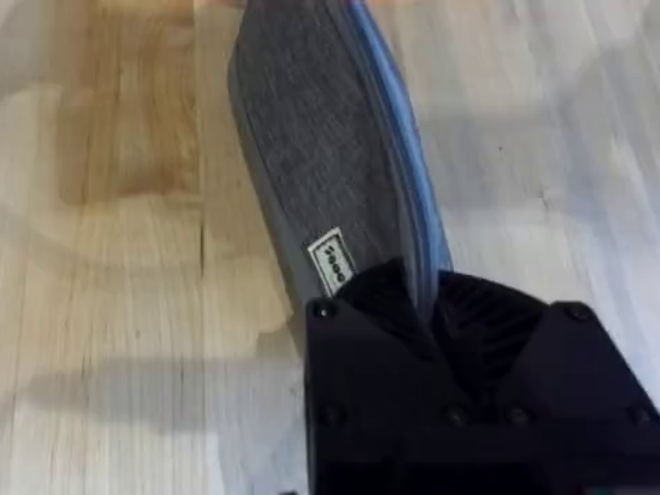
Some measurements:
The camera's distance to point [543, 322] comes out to 13.6 cm.
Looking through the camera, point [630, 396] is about 11.3 cm away.
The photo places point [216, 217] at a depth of 28.1 cm.
